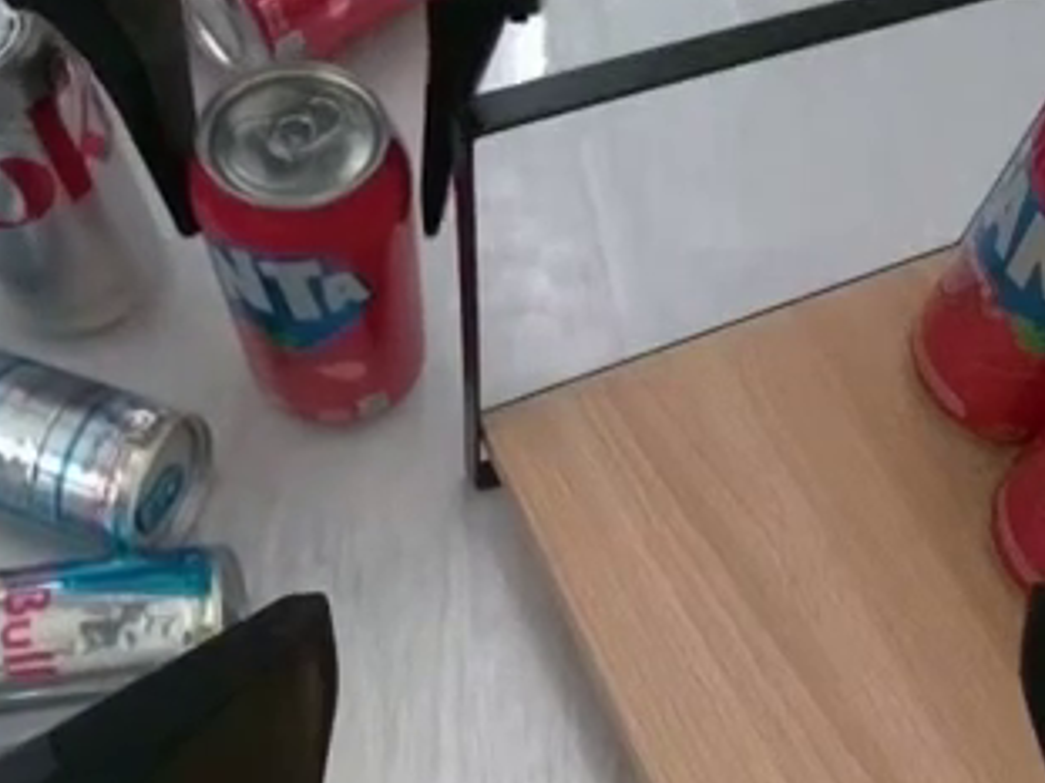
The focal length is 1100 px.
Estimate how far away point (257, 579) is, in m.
0.38
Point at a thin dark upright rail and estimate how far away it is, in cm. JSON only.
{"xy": [468, 277], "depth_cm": 28.4}
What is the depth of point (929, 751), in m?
0.32
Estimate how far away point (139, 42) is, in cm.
29.2
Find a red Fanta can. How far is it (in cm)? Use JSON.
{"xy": [300, 240], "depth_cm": 30.3}
